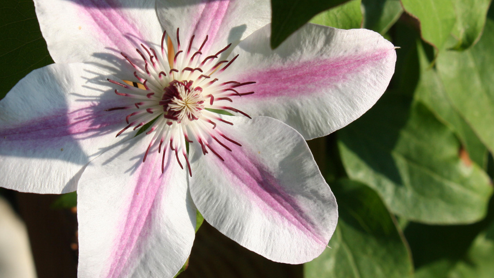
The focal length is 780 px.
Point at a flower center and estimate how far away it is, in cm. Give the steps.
Location: (181, 97)
Edge pixels: (121, 53), (240, 144)
Apparent size = √((240 - 121)² + (144 - 53)²) = 150 px
Physical size ≈ 4.5 cm
Distance = focal length · physical size / apparent size = 780 · 4.5 / 150 = 23.4 cm
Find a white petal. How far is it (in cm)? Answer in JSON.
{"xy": [42, 129], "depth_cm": 21.9}
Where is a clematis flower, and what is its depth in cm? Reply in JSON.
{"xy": [172, 103], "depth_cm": 23.7}
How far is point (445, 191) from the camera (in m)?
0.341
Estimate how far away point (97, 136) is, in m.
0.228
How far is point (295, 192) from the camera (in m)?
0.224
